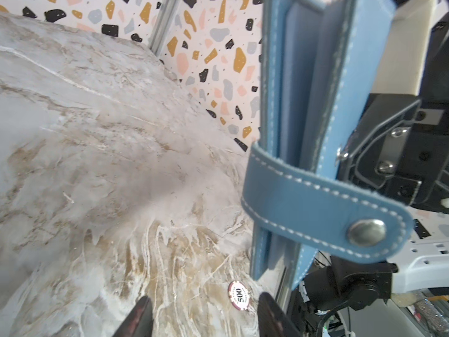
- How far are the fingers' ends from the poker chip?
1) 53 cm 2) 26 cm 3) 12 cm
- 2
